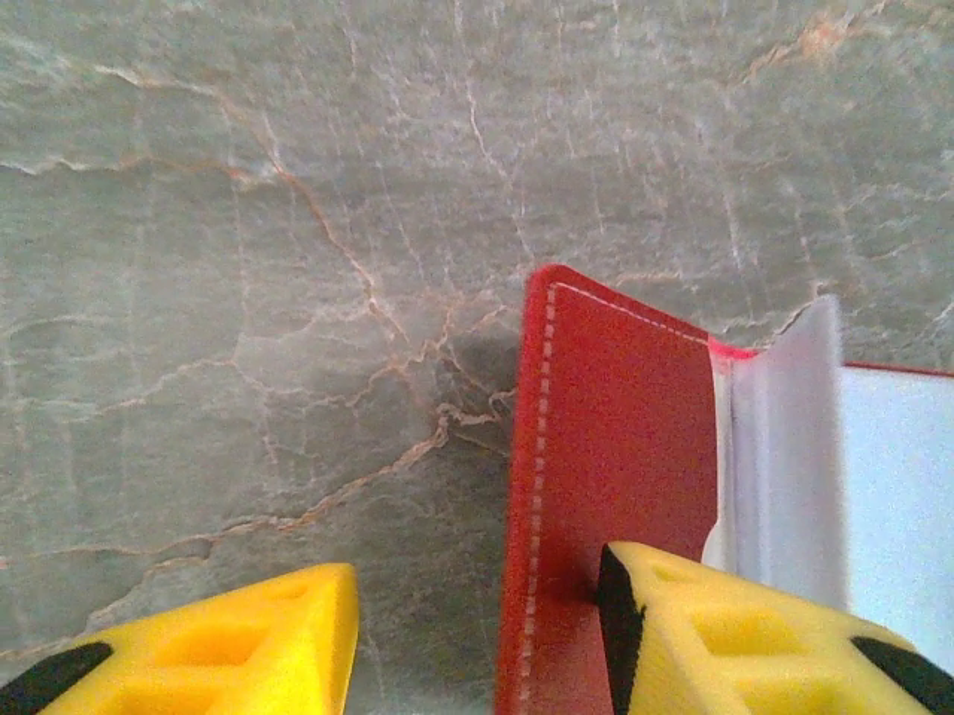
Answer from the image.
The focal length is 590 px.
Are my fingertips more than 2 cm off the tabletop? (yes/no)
Yes.

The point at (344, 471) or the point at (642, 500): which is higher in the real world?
The point at (642, 500).

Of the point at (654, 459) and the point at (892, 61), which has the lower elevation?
The point at (892, 61).

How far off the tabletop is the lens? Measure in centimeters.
12.9 cm.

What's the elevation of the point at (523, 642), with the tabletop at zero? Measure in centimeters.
4.2 cm.

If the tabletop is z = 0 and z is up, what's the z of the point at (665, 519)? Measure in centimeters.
1.9 cm.

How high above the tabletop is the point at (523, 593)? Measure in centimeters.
4.2 cm.

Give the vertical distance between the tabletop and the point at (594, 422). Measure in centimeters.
3.3 cm.

